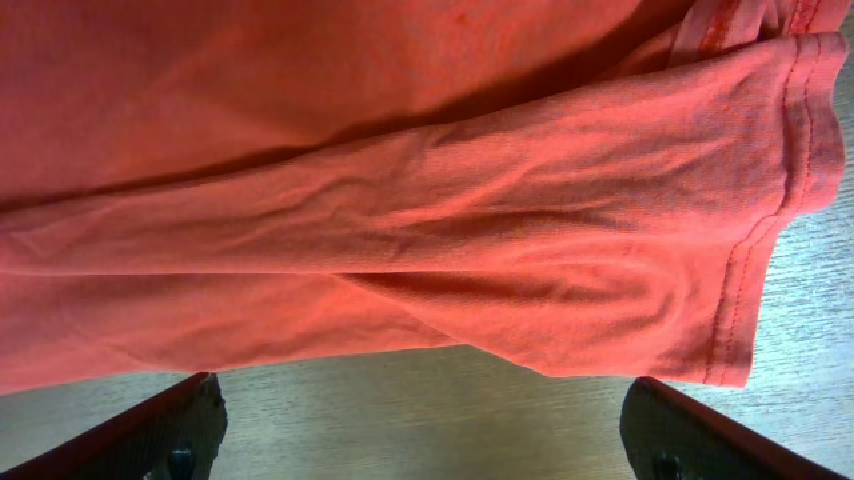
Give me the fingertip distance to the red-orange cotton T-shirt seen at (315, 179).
Around 5.0 inches, I'd say.
